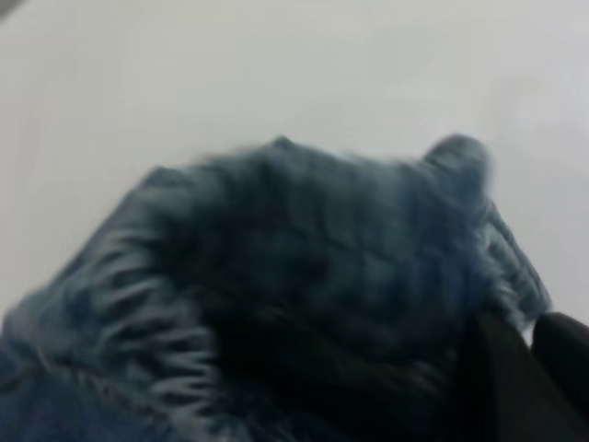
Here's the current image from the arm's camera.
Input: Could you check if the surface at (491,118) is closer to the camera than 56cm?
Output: yes
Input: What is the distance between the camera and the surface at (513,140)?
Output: about 39.2cm
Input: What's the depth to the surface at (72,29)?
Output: about 41.0cm
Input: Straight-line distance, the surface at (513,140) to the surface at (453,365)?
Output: about 30.1cm
